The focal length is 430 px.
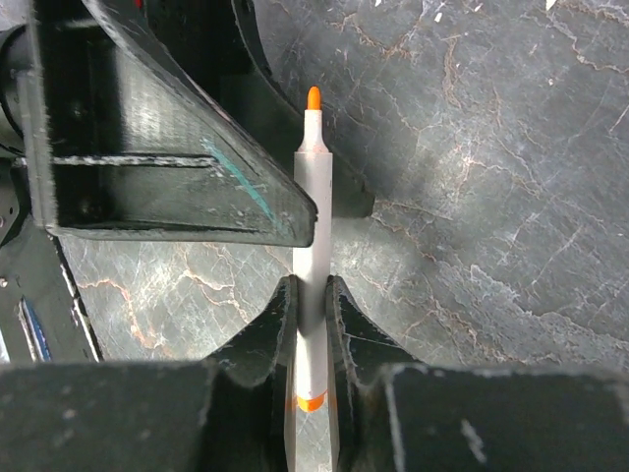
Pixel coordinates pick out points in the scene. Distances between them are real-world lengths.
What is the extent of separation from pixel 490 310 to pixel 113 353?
0.253 meters

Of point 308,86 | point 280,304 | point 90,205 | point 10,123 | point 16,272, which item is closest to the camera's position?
point 280,304

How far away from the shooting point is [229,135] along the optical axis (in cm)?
11.9

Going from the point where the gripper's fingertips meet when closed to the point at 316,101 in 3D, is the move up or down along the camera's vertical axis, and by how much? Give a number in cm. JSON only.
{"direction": "up", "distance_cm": 6.2}

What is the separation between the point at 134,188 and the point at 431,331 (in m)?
0.127

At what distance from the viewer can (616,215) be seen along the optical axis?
0.143 metres

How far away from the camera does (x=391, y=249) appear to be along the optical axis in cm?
18.7

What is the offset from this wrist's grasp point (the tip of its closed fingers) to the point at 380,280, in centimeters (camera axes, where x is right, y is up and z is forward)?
(3.0, -0.3, 4.0)

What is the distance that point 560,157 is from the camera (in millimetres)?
152

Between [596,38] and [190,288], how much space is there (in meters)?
0.228

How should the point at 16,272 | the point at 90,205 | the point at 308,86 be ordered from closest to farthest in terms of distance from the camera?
the point at 90,205
the point at 308,86
the point at 16,272

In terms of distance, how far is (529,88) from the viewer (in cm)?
15.8

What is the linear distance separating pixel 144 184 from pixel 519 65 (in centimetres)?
14.2

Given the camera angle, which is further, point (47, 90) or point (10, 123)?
point (10, 123)

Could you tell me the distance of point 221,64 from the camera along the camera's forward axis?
0.192m

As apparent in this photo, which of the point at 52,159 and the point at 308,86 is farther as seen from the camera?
the point at 308,86

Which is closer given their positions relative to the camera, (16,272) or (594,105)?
(594,105)

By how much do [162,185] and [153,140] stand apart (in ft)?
0.045

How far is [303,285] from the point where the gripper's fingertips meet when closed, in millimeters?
16

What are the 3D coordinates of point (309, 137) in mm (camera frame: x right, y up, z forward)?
(-2, 32, 138)

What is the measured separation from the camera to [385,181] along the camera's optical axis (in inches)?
7.43

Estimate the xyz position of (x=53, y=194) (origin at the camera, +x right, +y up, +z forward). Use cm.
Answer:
(-7.7, 1.2, 12.5)

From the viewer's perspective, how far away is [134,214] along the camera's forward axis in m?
0.135

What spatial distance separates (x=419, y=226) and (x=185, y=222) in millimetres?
98

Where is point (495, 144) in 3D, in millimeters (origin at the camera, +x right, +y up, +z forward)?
(71, 36, 164)

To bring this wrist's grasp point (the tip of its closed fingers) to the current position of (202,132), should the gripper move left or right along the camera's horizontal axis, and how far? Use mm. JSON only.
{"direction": "left", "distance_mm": 32}

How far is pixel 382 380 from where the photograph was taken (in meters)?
0.034
